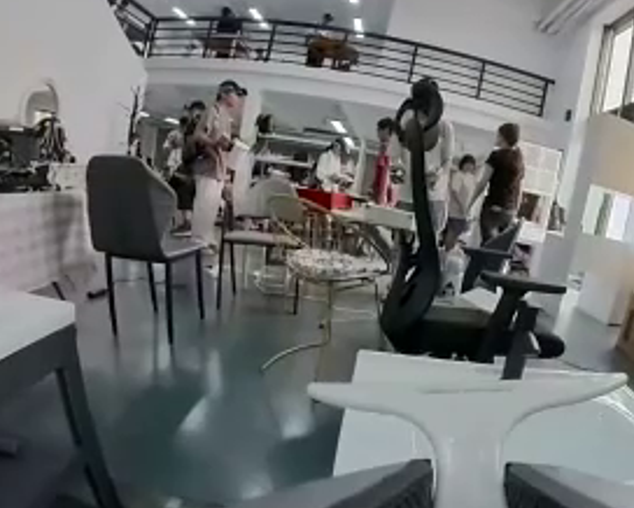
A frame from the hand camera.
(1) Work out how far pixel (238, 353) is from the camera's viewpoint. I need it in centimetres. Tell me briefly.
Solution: The distance between the lens and pixel (238, 353) is 173.3 cm.
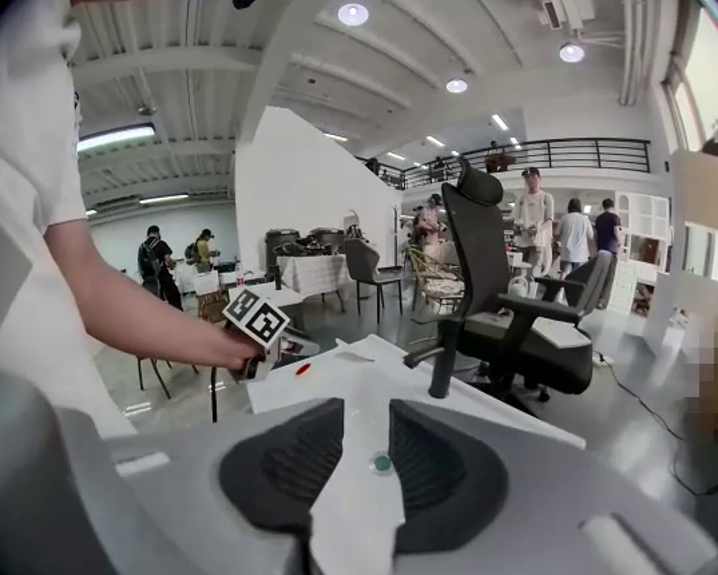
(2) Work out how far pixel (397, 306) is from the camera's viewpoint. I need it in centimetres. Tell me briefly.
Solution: The distance between the lens and pixel (397, 306) is 245.9 cm.
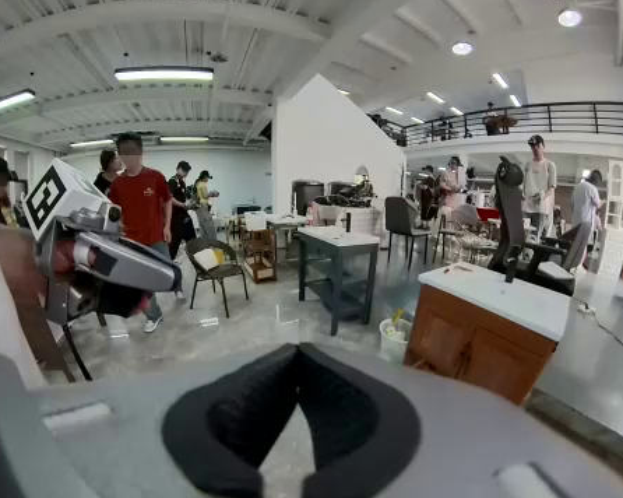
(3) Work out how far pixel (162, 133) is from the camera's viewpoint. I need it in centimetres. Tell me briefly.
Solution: The distance between the lens and pixel (162, 133) is 422.7 cm.
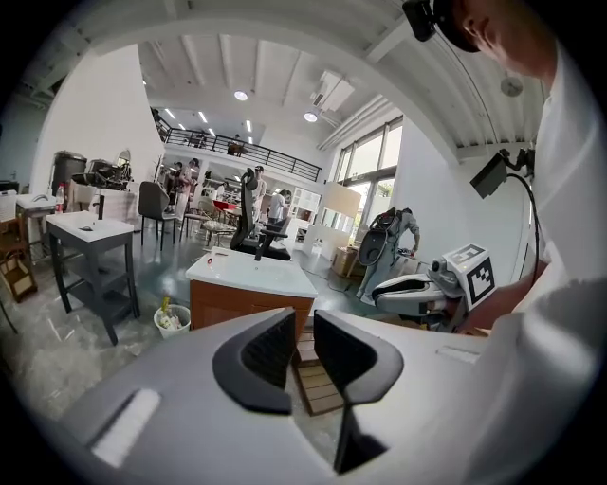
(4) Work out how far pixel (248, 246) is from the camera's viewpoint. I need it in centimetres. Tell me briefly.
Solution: The distance between the lens and pixel (248, 246) is 125.5 cm.
